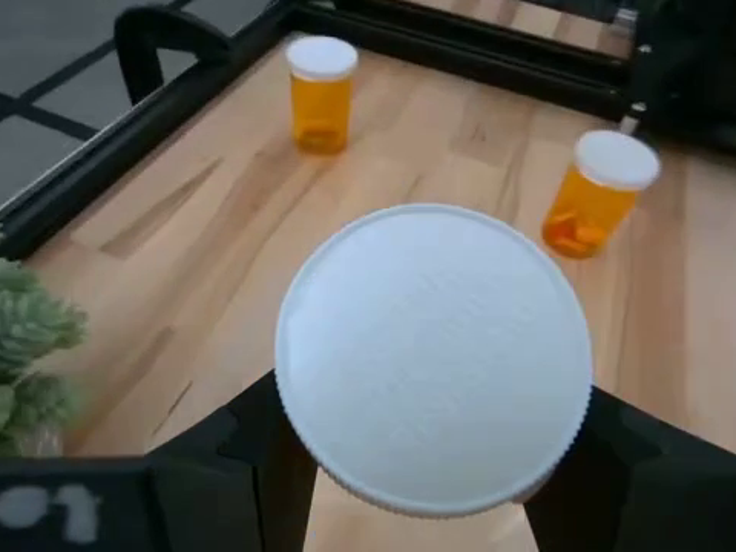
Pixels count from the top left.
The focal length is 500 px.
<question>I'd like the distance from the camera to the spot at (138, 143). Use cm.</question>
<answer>33.6 centimeters.</answer>
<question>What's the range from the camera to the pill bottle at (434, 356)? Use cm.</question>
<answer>6.9 centimeters.</answer>
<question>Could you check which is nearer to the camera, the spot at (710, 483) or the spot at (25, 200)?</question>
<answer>The spot at (710, 483).</answer>
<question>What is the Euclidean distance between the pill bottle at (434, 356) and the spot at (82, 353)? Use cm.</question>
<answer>23.3 centimeters.</answer>
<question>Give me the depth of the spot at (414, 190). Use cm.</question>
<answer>34.0 centimeters.</answer>
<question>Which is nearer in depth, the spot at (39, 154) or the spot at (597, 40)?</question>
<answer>The spot at (597, 40).</answer>
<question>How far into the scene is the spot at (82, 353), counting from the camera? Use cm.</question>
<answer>24.5 centimeters.</answer>
